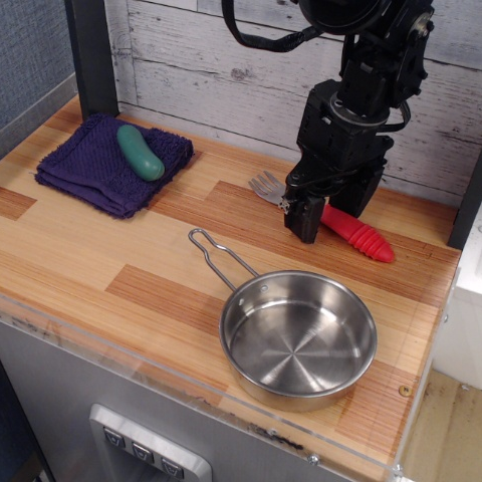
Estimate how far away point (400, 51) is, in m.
0.361
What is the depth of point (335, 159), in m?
0.428
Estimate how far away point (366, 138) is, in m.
0.419
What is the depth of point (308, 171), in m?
0.428
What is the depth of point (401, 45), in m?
0.354
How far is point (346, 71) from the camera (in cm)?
39.2
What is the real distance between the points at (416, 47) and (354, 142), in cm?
7.4
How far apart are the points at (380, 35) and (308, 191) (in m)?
0.123
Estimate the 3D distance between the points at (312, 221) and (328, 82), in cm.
9.8
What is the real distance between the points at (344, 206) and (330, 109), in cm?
10.9
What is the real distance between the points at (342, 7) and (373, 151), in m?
0.188
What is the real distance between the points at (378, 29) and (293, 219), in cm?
16.7
